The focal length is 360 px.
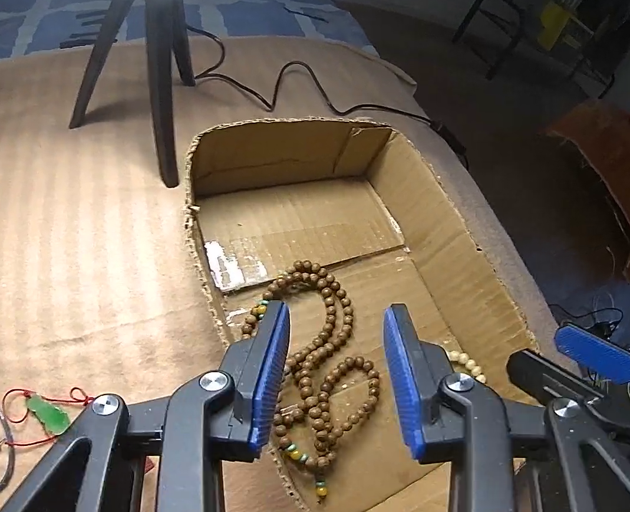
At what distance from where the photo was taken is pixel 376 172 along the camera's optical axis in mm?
305

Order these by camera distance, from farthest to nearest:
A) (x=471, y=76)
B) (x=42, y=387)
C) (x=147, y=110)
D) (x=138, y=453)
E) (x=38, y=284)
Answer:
(x=471, y=76), (x=147, y=110), (x=38, y=284), (x=42, y=387), (x=138, y=453)

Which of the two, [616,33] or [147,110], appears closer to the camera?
[147,110]

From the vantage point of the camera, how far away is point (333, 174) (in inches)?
11.90

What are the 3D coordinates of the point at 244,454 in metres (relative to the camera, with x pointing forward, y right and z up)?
(0.072, -0.016, -0.045)

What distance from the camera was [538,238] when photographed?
93.9 centimetres

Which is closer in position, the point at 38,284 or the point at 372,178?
the point at 38,284

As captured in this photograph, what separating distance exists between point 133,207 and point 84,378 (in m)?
0.13

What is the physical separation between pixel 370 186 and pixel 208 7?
0.41 metres

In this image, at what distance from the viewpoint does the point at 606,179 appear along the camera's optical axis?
110.1 cm

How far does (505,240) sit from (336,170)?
0.21 metres

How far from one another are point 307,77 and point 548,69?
264.2 centimetres

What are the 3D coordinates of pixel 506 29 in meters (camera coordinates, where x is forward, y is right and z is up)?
(1.303, 0.911, 1.063)

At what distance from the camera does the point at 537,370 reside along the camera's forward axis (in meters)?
0.13

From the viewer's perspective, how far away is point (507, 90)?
4.748 feet

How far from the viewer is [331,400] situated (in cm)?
21.2

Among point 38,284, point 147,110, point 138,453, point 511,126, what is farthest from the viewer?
point 511,126

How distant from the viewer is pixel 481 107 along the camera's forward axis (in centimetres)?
124.2

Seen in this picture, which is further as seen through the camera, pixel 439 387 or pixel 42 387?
pixel 42 387

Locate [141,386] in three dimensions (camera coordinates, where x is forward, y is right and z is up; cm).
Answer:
(18.8, -10.3, -7.9)

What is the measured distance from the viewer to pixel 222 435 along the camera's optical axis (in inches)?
2.81

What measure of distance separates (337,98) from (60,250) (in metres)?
0.32

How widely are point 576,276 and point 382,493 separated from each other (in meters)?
1.06
